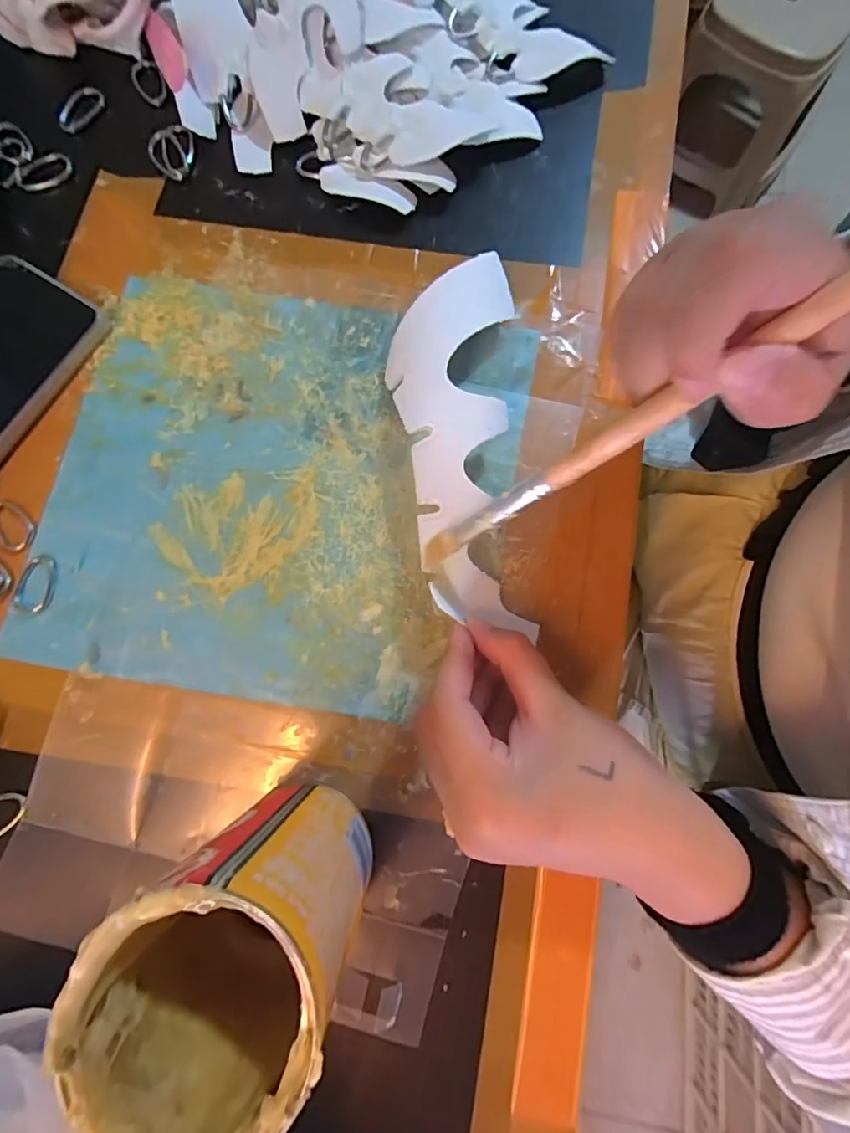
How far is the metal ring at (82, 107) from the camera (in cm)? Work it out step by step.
Edges: (99, 90), (61, 129)
Actual size ≈ 3.4 cm
Size in pixels = √((99 - 61)² + (129 - 90)²) = 54 px
Focal length ≈ 520 px
Distance = focal length × actual size / size in pixels = 520 × 3.4 / 54 = 32.7 cm
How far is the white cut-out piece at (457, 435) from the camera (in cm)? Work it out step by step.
Edges: (482, 253), (509, 631)
Actual size ≈ 19.1 cm
Size in pixels = √((509 - 482)² + (631 - 253)²) = 379 px
Distance = focal length × actual size / size in pixels = 520 × 19.1 / 379 = 26.2 cm
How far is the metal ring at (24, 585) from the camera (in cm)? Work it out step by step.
Edges: (49, 555), (25, 614)
Actual size ≈ 3.3 cm
Size in pixels = √((49 - 25)² + (614 - 555)²) = 64 px
Distance = focal length × actual size / size in pixels = 520 × 3.3 / 64 = 26.8 cm
